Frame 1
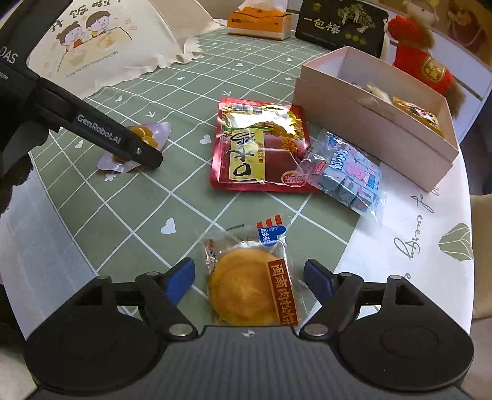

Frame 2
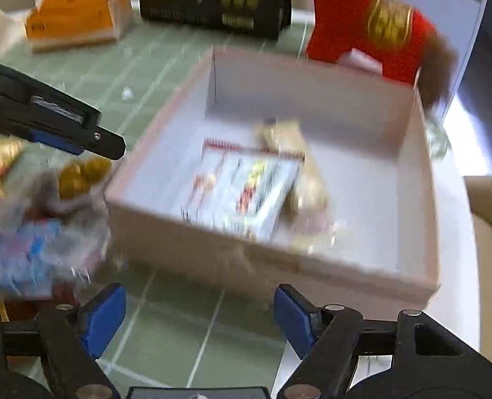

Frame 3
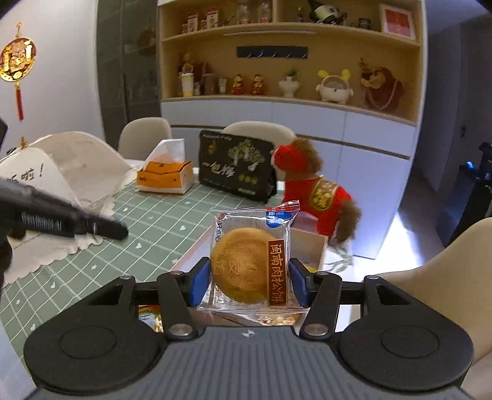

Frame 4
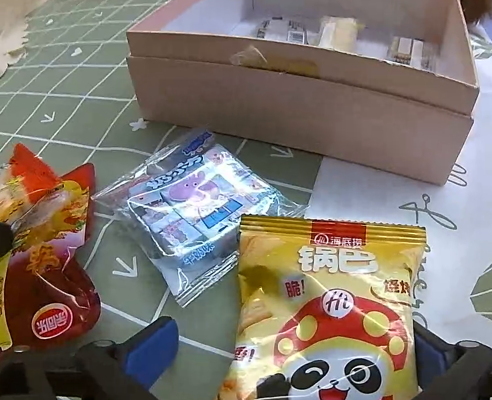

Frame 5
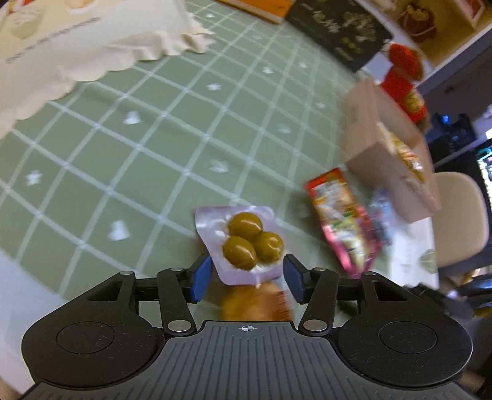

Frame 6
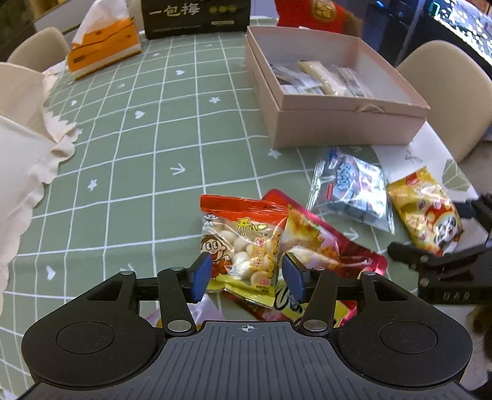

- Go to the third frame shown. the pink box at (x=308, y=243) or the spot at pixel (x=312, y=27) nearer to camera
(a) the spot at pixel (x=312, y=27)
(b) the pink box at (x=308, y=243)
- (b)
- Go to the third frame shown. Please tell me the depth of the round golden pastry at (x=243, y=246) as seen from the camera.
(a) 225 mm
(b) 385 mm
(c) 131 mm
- (c)
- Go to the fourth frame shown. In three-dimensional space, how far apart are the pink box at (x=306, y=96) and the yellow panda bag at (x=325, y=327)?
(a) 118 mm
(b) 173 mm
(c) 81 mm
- (a)
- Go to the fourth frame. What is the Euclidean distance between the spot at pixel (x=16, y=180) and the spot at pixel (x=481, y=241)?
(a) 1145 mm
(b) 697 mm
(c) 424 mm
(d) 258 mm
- (d)
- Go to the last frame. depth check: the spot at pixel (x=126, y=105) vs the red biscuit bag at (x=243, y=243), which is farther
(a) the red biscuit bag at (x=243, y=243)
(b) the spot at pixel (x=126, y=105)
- (b)
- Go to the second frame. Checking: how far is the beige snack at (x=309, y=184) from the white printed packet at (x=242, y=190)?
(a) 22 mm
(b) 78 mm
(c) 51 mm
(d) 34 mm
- (c)
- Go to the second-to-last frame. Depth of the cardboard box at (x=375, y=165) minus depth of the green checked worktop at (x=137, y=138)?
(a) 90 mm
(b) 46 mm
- (a)
